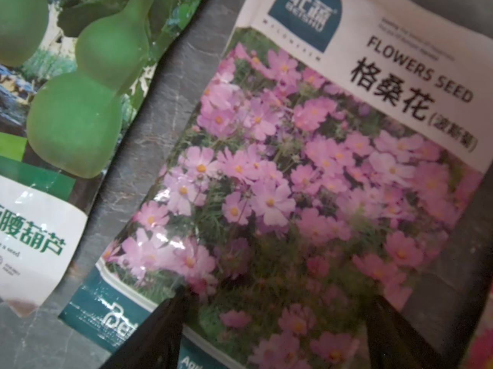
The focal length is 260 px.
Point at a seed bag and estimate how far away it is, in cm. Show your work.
Location: (309, 197)
Endpoints: (183, 132), (423, 269)
Size in pixels = sqrt((423 - 183)^2 + (269 - 132)^2) = 276 px
Real size ≈ 10.2 cm
Depth = focal length * real size / size in pixels = 260 * 10.2 / 276 = 9.6 cm
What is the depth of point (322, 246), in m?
0.10
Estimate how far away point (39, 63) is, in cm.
10.8
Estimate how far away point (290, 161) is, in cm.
9.7
